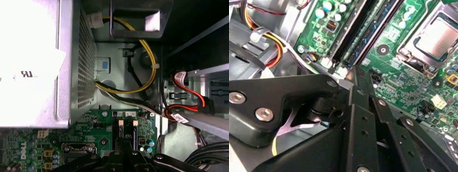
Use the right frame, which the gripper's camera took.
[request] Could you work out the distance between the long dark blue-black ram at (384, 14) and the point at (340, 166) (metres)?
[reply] 0.154 m
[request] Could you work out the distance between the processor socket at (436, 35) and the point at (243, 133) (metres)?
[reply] 0.185 m
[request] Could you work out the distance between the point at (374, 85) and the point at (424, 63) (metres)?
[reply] 0.058 m
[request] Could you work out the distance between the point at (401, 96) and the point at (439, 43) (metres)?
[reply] 0.072 m
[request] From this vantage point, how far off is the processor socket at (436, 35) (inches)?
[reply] 7.5 in
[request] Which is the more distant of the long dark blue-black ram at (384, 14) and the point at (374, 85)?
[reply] the point at (374, 85)
